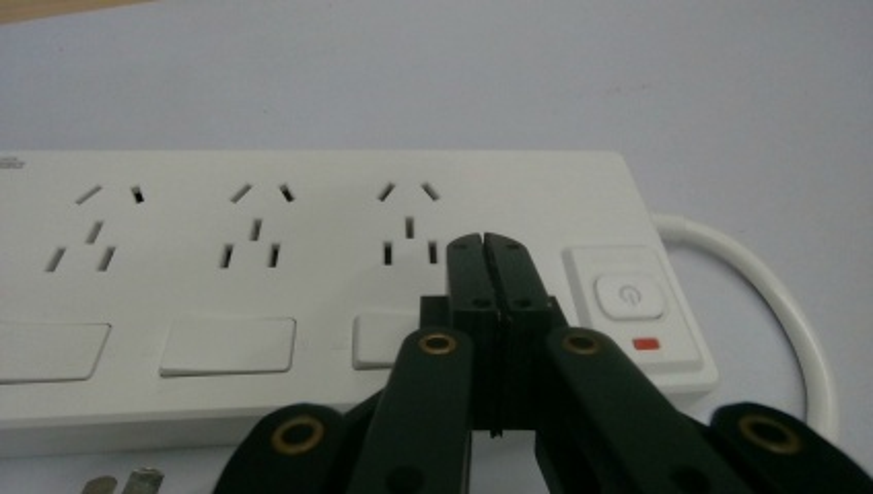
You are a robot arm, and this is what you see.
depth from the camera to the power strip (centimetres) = 11.8
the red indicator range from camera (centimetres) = 11.2
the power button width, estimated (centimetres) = 1.8
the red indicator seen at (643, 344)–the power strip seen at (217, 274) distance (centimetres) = 11.2
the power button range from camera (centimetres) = 12.1
